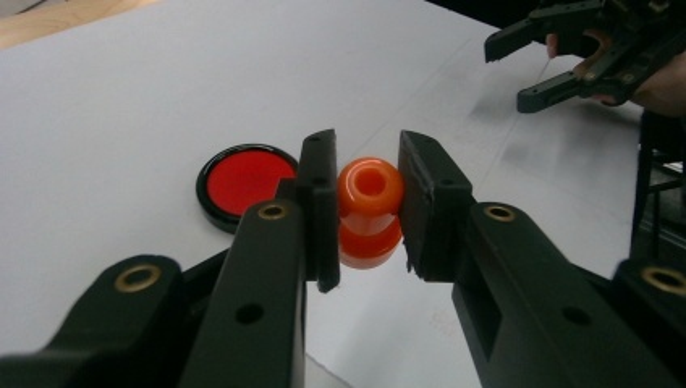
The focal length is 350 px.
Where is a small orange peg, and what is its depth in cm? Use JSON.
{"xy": [369, 180], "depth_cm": 10.5}
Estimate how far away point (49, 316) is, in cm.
16.9
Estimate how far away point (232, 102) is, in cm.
28.8
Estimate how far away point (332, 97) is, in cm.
31.0
